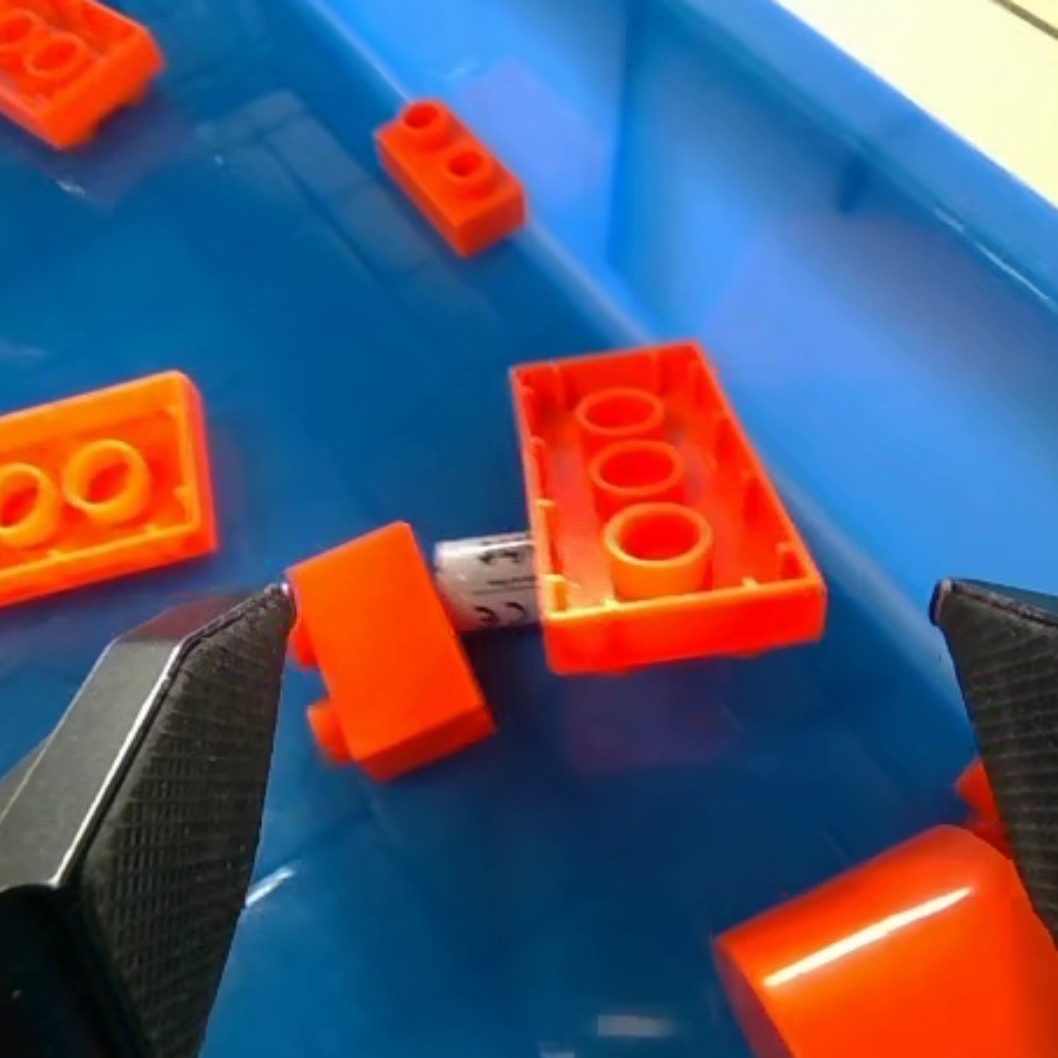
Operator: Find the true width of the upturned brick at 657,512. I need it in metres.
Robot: About 0.033 m.
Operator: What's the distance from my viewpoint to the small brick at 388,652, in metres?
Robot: About 0.130 m.
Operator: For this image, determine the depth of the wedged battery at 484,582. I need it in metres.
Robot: About 0.138 m.
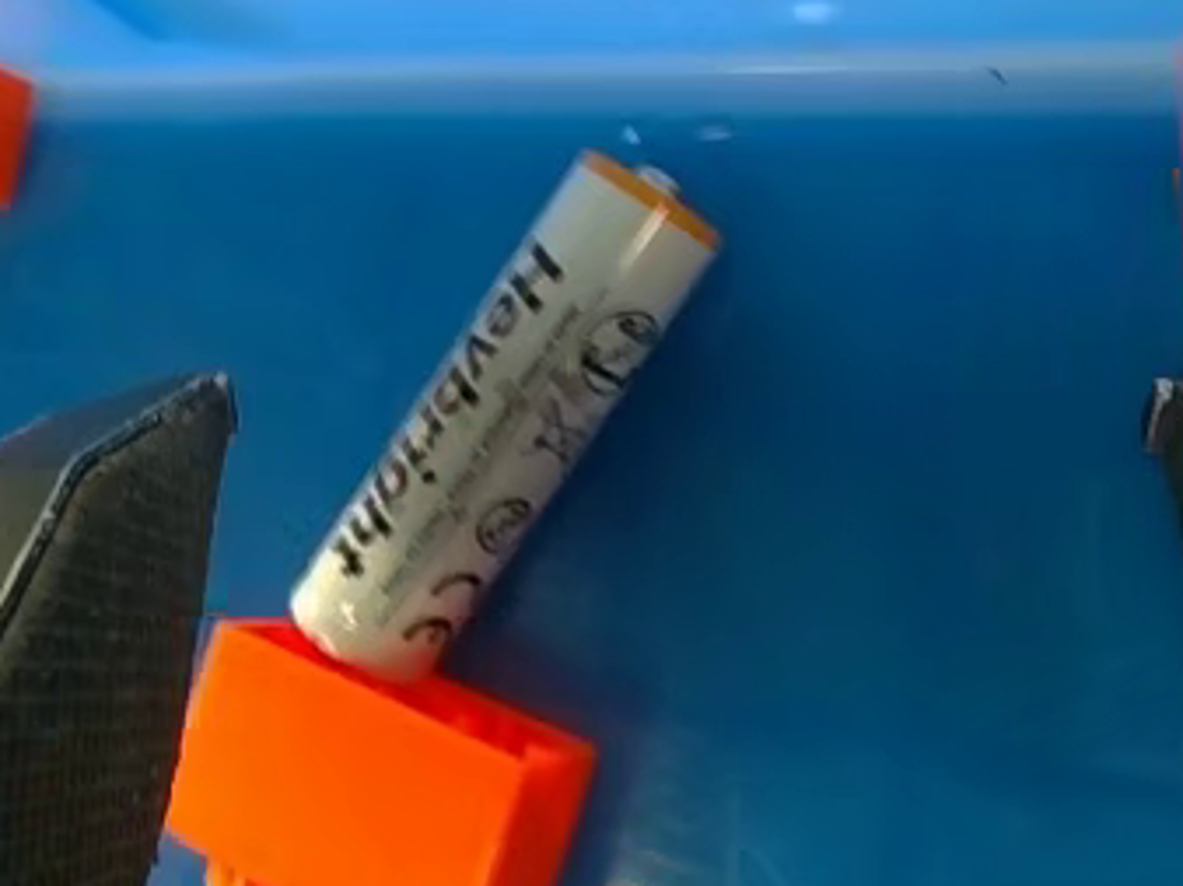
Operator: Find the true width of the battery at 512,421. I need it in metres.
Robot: About 0.015 m.
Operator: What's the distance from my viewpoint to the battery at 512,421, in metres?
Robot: About 0.127 m.
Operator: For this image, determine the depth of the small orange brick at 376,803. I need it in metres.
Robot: About 0.121 m.
